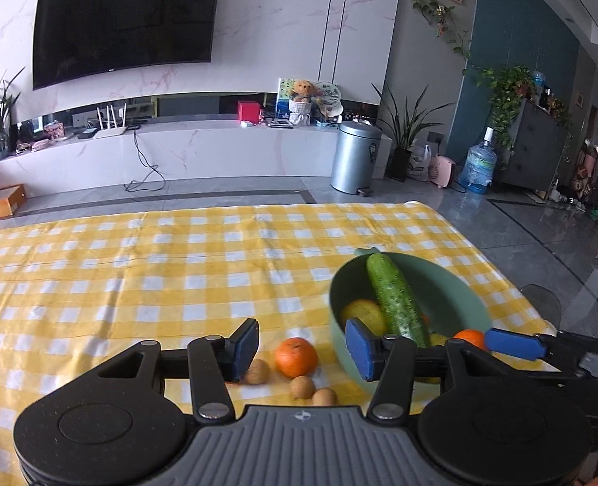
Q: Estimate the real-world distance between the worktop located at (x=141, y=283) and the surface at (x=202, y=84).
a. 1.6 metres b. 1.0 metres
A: a
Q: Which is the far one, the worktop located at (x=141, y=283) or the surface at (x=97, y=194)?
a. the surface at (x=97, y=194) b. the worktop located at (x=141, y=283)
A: a
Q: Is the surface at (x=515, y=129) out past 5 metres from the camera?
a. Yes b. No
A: b
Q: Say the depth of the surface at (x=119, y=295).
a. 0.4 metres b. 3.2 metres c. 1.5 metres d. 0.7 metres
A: a
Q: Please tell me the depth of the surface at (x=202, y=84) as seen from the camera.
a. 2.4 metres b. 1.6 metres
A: b
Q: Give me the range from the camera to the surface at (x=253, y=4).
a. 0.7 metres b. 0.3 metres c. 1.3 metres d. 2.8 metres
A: c
